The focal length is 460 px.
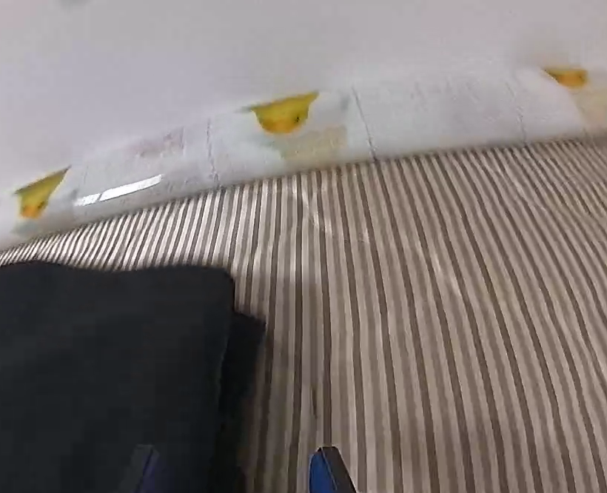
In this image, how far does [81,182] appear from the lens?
1.259 ft

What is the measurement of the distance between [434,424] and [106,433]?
145mm

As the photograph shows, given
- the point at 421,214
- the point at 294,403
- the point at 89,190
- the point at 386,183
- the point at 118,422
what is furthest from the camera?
the point at 89,190

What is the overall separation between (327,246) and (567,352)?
0.16 meters

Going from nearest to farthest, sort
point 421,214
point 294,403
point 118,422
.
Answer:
1. point 118,422
2. point 294,403
3. point 421,214

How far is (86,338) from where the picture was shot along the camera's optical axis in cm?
20.0

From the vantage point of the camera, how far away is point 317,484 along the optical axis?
10.2cm

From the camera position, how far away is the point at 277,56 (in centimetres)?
36.2

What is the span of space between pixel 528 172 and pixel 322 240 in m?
0.17

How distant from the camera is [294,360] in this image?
0.23 metres

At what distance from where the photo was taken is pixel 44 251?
384 mm

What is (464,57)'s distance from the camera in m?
0.35

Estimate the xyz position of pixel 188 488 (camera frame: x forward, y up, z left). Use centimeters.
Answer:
(13.1, -7.9, 3.7)

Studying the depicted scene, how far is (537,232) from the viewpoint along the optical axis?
0.871 ft

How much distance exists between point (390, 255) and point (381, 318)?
0.05 meters

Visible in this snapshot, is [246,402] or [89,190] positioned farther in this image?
[89,190]

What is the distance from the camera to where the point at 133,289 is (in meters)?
0.23

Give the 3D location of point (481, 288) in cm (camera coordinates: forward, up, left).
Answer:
(24.5, -2.0, -10.1)

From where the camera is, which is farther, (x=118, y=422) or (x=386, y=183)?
(x=386, y=183)

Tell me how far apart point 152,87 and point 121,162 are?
0.07 metres

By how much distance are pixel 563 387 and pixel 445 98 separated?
0.23m

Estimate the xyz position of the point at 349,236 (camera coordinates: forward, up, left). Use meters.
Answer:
(0.300, 0.007, -0.030)
